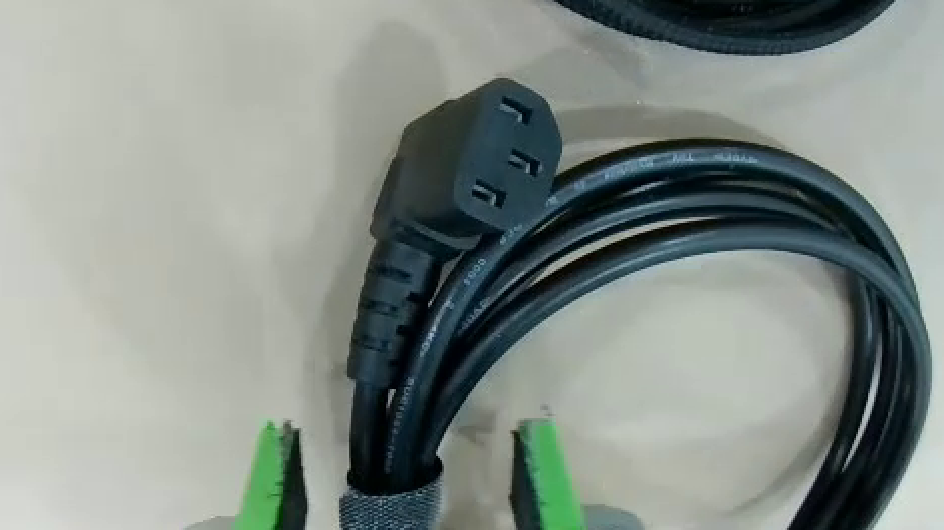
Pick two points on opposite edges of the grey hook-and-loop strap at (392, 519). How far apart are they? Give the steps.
Actual span ≈ 1.8 cm
Opposite edges: (341, 527), (438, 513)
Span in the image = √((438 - 341)² + (527 - 513)²) = 98 px
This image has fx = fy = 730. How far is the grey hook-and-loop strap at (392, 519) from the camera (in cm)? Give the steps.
Distance = focal length · actual span / span in the image = 730 · 1.8 / 98 = 13.4 cm
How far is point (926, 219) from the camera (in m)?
0.15
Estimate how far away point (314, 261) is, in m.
0.15
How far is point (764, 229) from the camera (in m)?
0.13
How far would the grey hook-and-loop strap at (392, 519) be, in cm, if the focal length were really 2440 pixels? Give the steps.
Distance = focal length · actual span / span in the image = 2440 · 1.8 / 98 = 44.8 cm
